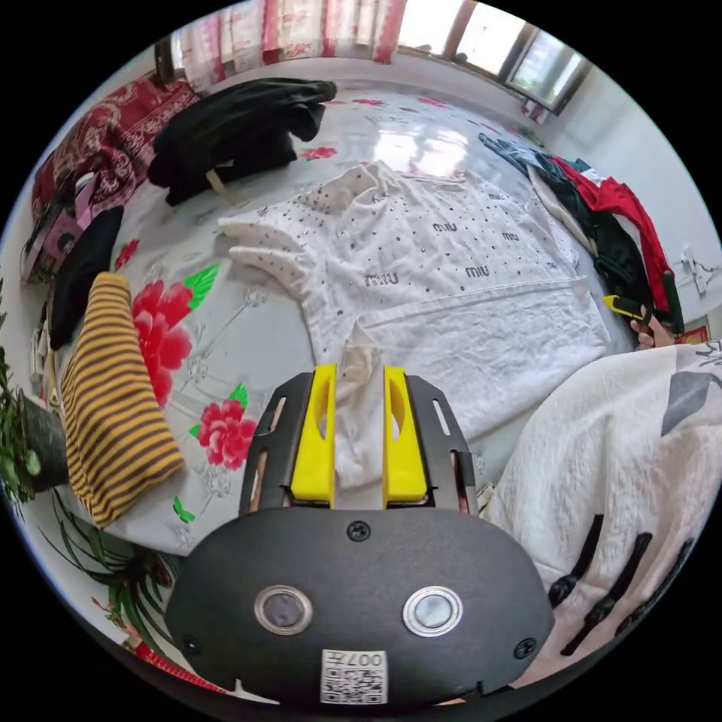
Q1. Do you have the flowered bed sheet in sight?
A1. yep

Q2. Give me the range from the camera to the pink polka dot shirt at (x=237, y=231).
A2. not in frame

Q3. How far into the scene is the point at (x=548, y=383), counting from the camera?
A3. 356 mm

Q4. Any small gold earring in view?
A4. nope

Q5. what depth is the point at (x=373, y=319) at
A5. 343 mm

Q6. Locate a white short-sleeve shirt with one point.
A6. (x=444, y=301)

